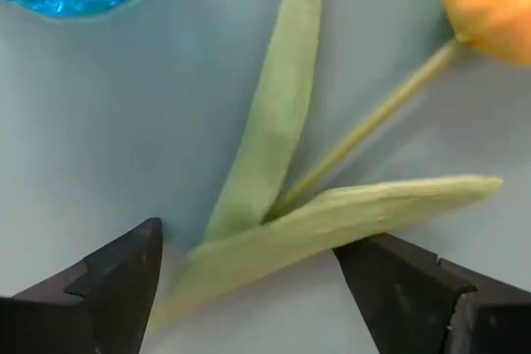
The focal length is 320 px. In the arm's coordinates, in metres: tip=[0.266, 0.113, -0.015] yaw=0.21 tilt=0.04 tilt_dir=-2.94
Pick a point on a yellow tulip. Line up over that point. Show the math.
Yellow tulip: at (319, 212)
Where the gripper would land: (258, 231)
Gap right in the picture ≈ 0.015 m
Gap up in the picture ≈ 0.015 m
Picture right, in the arm's axes = (cos(yaw), sin(yaw)) = (cos(0.21), sin(0.21)) = (0.978, 0.208)
Picture up, in the arm's axes = (-sin(yaw), cos(yaw)) = (-0.208, 0.978)
Move = gap right × picture right + gap up × picture up = 0.015 × (0.978, 0.208) + 0.015 × (-0.208, 0.978) = (0.012, 0.018) m
Goal = tip + move = (0.266, 0.113) + (0.012, 0.018) = (0.278, 0.131) m
Distance to move = √(0.012² + 0.018²) = 0.022 m
Lined up before the move (within 0.02 m)? 0.022 ≥ 0.02, so no
